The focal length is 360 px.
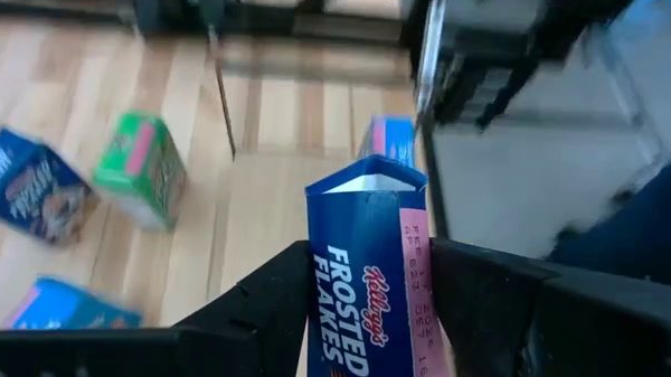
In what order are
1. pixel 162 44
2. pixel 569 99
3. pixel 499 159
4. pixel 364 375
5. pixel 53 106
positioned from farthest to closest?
pixel 569 99 → pixel 499 159 → pixel 162 44 → pixel 53 106 → pixel 364 375

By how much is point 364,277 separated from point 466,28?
0.696 metres

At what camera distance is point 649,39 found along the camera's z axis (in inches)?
97.49

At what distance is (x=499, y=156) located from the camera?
5.700 feet

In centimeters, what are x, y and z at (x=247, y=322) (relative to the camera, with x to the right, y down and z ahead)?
(-1.5, 2.2, 6.0)

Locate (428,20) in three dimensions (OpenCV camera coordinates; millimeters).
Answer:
(140, -251, 544)

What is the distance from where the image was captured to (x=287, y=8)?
584mm

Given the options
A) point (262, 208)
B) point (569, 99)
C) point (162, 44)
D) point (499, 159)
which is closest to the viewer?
point (262, 208)

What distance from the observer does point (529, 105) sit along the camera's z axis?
6.439 ft

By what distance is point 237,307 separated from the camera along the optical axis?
6.5 centimetres

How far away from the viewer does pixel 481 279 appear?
7.3 centimetres

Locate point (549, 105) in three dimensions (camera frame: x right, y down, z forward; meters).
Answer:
(1.181, -0.456, 1.998)

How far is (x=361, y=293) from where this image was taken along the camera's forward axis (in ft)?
0.305

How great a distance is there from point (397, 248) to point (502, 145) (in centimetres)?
187.6

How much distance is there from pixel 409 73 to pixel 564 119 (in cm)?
176.5

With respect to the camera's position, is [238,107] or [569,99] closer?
[238,107]

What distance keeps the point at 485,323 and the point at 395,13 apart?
0.664 meters

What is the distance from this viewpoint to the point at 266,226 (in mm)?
400

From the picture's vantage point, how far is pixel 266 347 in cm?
6.4

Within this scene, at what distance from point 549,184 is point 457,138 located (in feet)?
1.576

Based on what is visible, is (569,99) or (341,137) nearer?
(341,137)

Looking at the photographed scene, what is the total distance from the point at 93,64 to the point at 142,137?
0.274 metres

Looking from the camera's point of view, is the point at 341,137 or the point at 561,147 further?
the point at 561,147
